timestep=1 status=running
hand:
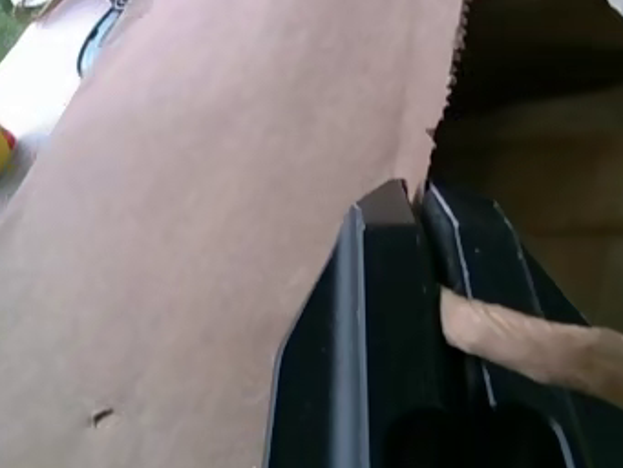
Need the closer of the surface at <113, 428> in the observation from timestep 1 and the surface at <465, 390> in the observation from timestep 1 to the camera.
The surface at <465, 390> in the observation from timestep 1, it seems.
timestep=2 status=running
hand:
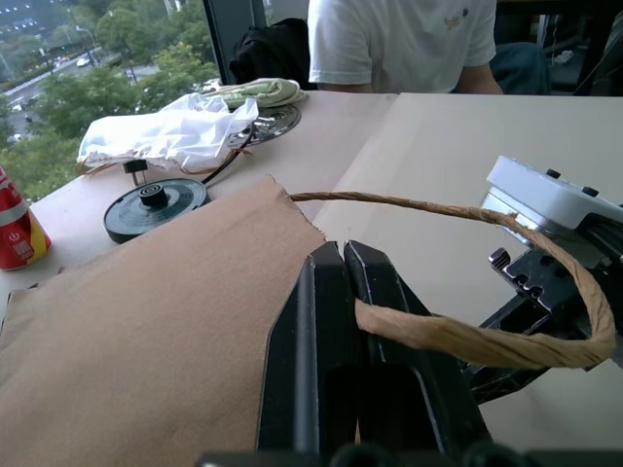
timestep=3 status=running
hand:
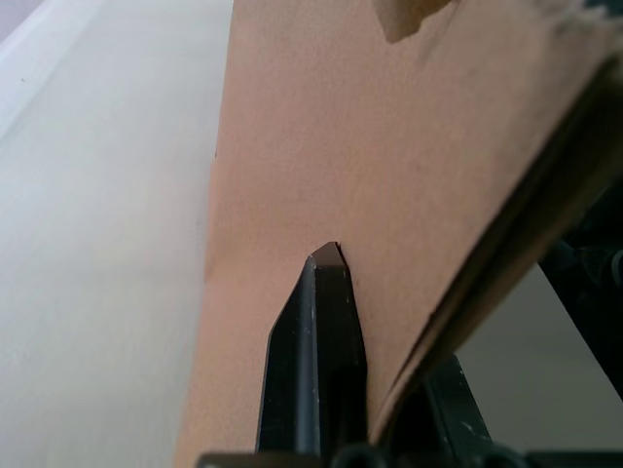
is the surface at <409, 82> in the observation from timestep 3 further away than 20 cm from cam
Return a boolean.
False
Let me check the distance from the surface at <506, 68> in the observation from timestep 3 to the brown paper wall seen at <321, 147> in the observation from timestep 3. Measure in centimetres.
approx 5.4 cm
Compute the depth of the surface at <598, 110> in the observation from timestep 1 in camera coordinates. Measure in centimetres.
It's 19.4 cm away.
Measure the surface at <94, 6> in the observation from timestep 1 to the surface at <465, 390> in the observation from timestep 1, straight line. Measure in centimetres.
Roughly 61.6 cm.
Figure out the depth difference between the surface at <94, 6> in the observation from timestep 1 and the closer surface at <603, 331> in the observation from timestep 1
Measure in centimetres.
The surface at <94, 6> in the observation from timestep 1 is 54.9 cm farther back.
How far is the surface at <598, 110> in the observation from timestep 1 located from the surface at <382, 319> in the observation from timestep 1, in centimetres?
Looks like 15.3 cm.
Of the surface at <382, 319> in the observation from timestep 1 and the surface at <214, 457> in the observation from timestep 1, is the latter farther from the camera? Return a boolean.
True
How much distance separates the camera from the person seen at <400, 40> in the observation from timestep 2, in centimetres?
Roughly 82.0 cm from the viewpoint.
